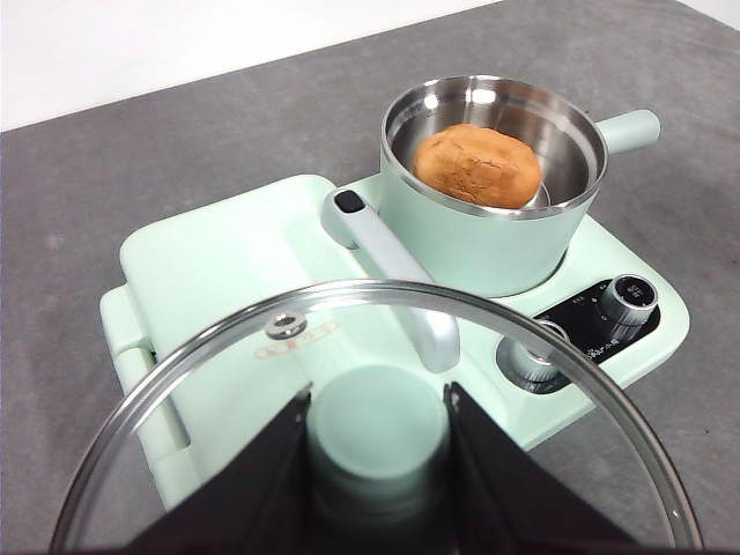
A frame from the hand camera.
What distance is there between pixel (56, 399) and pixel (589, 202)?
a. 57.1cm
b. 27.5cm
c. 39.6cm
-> c
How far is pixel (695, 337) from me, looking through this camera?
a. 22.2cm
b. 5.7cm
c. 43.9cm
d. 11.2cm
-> c
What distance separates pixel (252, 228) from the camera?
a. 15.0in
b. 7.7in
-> a
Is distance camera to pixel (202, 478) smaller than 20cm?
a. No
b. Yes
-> a
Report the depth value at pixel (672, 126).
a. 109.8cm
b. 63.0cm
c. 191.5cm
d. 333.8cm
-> b
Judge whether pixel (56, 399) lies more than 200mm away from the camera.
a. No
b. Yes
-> b
